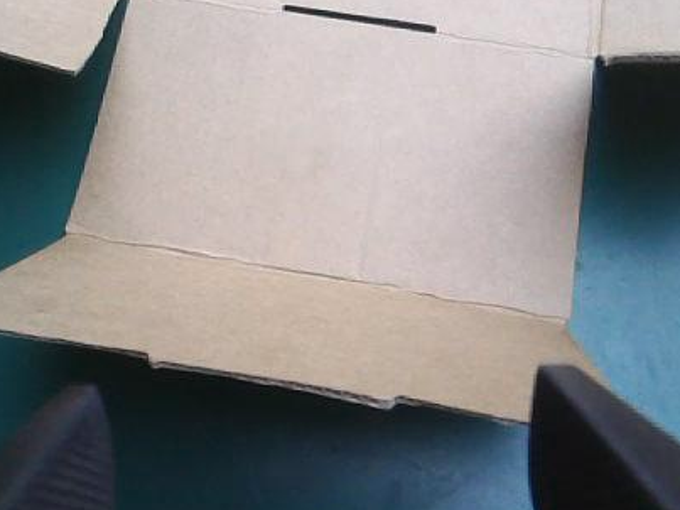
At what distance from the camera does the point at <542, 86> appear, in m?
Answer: 0.316m
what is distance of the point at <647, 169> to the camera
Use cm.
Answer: 30.8cm
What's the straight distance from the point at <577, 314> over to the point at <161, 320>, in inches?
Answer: 5.8in
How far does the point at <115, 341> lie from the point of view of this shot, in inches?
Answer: 7.8in
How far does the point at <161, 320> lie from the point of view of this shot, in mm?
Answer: 221mm
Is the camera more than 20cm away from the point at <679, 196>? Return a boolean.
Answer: true
